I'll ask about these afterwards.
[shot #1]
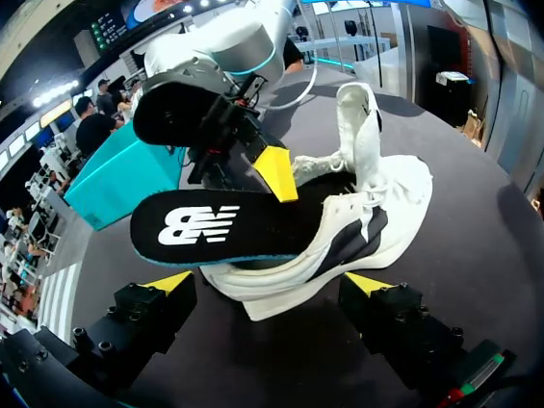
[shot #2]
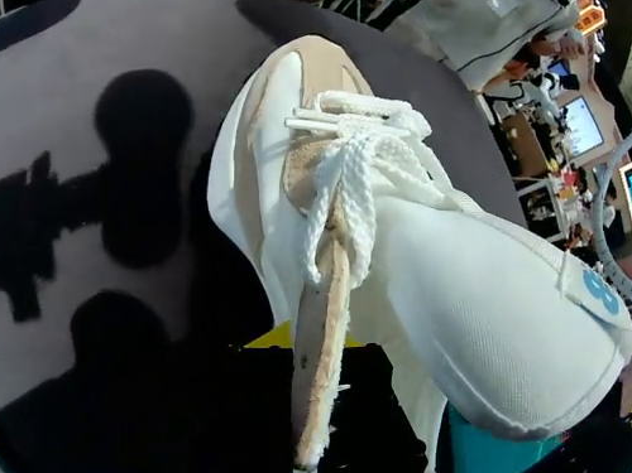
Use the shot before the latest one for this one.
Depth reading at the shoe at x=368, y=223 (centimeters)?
16.7 cm
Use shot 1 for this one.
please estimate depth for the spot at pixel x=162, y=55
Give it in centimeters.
19.0 cm
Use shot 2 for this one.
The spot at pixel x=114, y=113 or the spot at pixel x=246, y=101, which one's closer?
the spot at pixel x=246, y=101
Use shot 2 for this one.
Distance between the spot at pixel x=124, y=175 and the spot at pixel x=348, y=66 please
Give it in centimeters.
17.0 cm
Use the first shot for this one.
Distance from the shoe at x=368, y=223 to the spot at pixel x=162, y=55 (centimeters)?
32.1 cm
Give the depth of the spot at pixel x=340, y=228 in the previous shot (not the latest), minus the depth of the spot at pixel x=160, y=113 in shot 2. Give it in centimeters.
-3.3 cm
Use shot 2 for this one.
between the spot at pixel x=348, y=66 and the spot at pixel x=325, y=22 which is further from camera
the spot at pixel x=325, y=22
